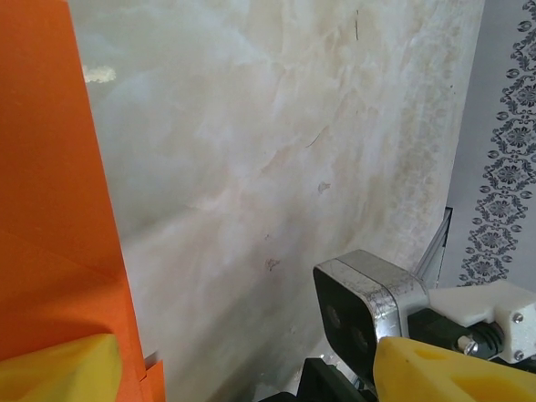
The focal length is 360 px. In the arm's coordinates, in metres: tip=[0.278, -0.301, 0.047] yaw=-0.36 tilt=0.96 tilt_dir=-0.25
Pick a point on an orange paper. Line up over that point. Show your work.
Orange paper: pixel (32, 201)
Going straight down, the gripper lands at: (161, 309)
Gap right in the picture ~ -0.032 m
Gap up in the picture ~ 0.045 m
Picture right, in the arm's axes = (cos(yaw), sin(yaw)) = (cos(-0.36), sin(-0.36)) = (0.936, -0.352)
Picture up, in the arm's axes = (-sin(yaw), cos(yaw)) = (0.352, 0.936)
Move = gap right * picture right + gap up * picture up = -0.032 * (0.936, -0.352) + 0.045 * (0.352, 0.936) = (-0.014, 0.053) m
New position = tip + move = (0.278, -0.301) + (-0.014, 0.053) = (0.264, -0.248) m
Distance to move = sqrt((-0.014)**2 + 0.053**2) = 0.055 m
Already lined up (within 0.02 m)? 0.055 >= 0.02, so no
